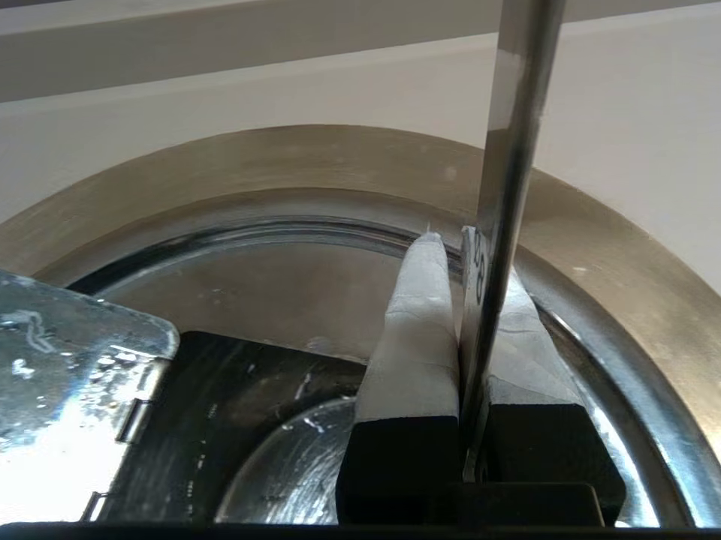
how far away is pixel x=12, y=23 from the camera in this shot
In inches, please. It's roughly 8.1 in from the lens.
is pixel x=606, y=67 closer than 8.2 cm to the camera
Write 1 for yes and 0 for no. 0
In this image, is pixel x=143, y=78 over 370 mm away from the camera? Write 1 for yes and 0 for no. 0
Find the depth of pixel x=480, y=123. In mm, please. I'd say 191 mm.
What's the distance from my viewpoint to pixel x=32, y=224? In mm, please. It's 182 mm away.
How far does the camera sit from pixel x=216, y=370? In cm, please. The depth is 15.4 cm.
